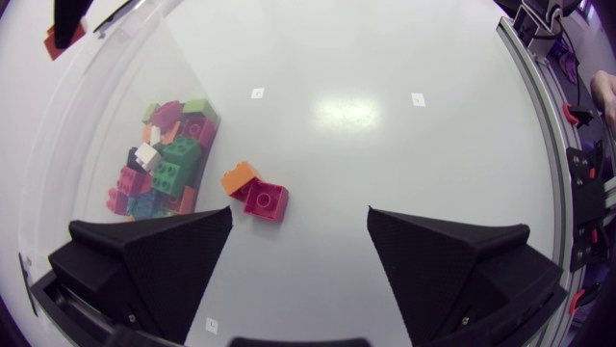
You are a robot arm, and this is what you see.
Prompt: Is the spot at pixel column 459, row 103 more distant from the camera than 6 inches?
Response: Yes.

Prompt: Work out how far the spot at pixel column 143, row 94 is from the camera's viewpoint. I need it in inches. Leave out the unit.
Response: 5.2

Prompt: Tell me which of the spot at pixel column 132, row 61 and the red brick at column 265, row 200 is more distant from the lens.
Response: red brick at column 265, row 200

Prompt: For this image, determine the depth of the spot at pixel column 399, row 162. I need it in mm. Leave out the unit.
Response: 198

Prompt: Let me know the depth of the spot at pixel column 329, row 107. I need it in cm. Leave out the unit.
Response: 23.6

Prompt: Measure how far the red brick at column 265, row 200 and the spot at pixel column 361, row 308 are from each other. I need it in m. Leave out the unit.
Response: 0.136

